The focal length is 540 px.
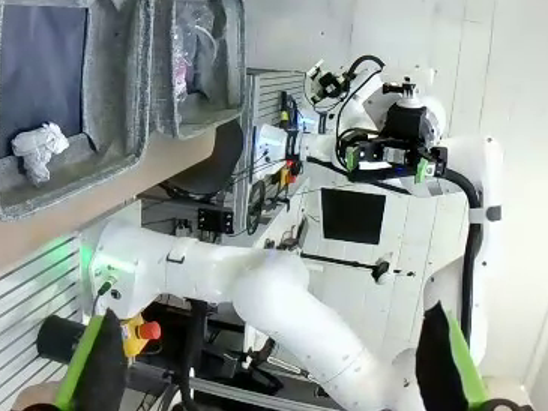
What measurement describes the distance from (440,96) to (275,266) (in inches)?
110.09

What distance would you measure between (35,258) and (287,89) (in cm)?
180.9

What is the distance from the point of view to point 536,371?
12.022 ft

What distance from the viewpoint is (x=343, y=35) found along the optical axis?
3.44m

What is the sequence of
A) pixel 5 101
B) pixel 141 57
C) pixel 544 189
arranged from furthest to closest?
1. pixel 544 189
2. pixel 141 57
3. pixel 5 101

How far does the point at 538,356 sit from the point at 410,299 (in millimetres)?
1122

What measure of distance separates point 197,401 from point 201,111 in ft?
10.86

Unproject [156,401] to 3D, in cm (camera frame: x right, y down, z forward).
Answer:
(-26.5, 45.5, 118.5)

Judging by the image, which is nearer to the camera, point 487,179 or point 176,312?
point 487,179

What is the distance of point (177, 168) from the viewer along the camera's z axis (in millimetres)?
976

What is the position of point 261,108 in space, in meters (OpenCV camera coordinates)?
(-0.046, -0.384, 2.140)

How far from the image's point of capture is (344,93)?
1911 millimetres

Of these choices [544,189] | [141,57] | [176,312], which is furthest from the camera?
[544,189]

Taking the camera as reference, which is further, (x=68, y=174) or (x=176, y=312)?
(x=176, y=312)

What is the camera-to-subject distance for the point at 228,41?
0.94 metres

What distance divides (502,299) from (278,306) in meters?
3.25

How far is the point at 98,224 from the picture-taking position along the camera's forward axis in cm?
99.1

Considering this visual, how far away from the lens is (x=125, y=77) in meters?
0.64

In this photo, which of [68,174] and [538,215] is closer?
[68,174]

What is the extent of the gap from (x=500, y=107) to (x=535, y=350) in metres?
1.84

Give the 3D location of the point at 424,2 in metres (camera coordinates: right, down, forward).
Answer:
(0.977, -1.291, 3.240)

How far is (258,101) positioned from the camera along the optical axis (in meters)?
2.06

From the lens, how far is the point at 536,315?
142.44 inches
